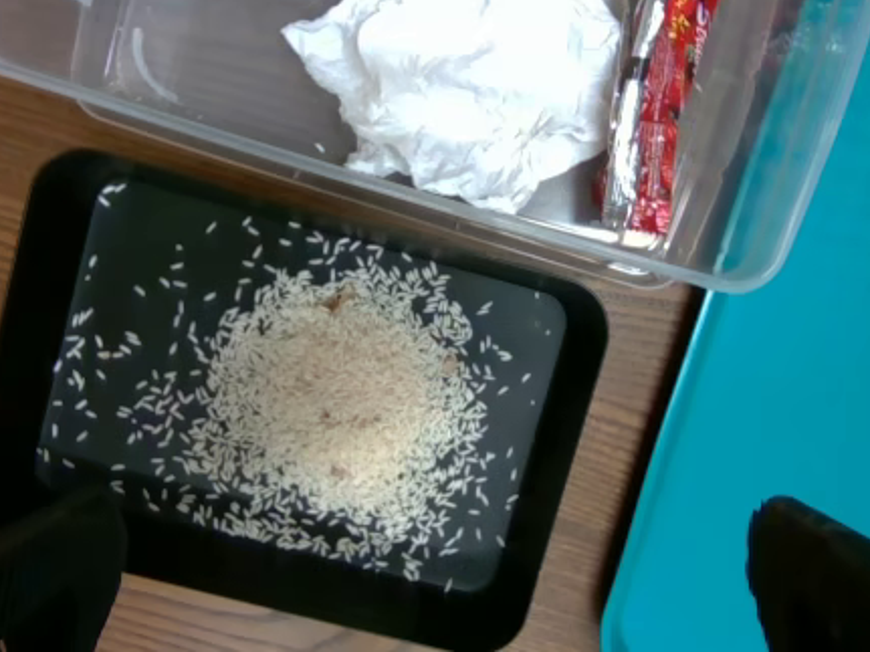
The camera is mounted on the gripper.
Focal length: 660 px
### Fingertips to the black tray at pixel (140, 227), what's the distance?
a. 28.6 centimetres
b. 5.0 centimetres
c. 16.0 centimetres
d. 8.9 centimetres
a

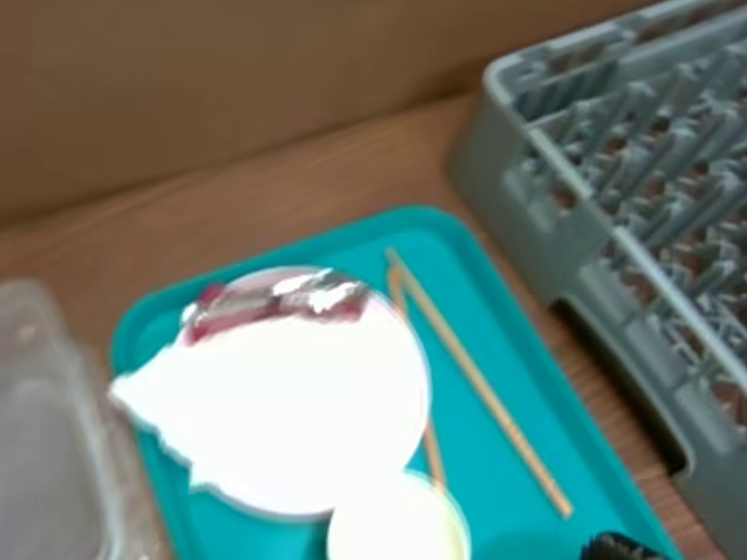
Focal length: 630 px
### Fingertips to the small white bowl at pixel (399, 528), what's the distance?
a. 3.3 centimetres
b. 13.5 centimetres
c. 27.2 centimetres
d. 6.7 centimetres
c

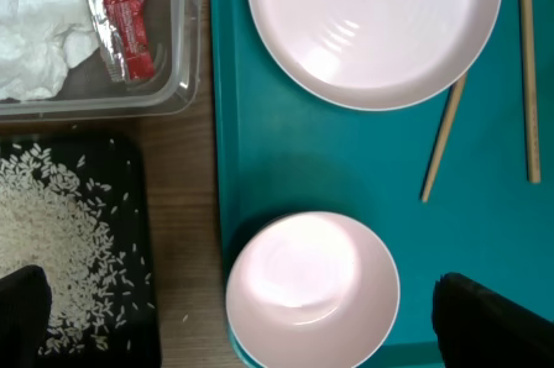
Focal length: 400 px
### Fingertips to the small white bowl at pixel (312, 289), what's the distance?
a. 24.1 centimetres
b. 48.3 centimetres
a

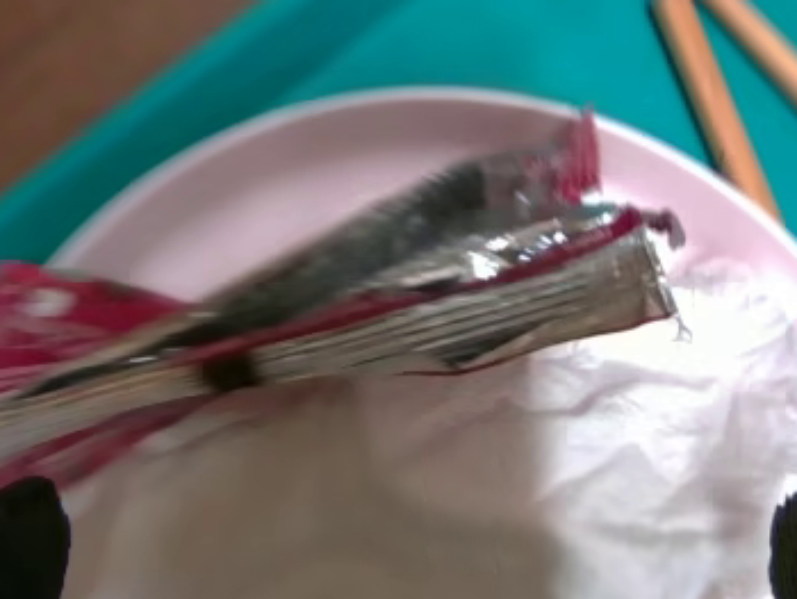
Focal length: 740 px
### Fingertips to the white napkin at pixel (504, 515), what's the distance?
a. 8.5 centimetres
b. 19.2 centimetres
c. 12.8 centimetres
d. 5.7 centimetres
d

